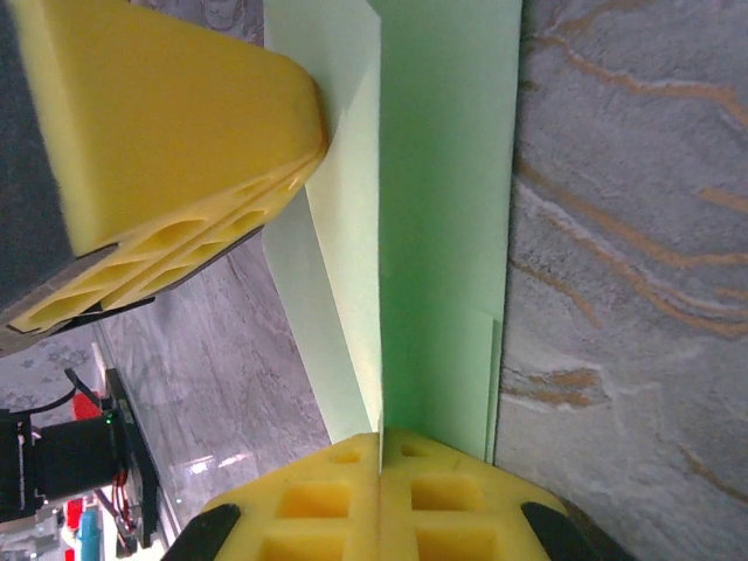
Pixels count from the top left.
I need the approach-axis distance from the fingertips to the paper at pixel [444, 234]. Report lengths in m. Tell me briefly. About 0.009 m, forward only.
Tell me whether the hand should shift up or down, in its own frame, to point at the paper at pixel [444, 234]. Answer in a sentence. The gripper should go up.
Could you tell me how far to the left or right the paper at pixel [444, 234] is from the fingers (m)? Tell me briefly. Maybe 0.011 m to the right.
